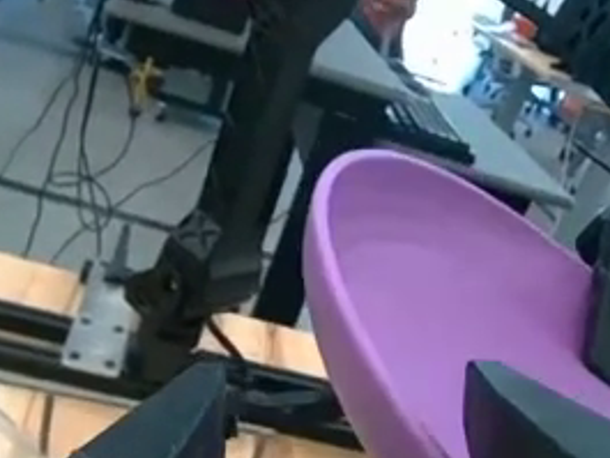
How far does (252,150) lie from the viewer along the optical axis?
55.8cm

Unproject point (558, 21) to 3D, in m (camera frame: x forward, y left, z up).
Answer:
(0.396, -0.131, 0.107)

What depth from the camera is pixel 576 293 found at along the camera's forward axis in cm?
25.6

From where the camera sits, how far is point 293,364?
0.719 metres

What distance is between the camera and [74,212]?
235.0cm

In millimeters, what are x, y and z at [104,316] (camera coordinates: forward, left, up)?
(655, 178, -78)

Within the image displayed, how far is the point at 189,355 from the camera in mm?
633

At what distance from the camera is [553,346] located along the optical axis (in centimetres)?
23.7

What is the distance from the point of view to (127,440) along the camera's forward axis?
7.6cm

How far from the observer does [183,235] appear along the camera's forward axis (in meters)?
0.597

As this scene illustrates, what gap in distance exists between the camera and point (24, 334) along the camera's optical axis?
63.1 centimetres
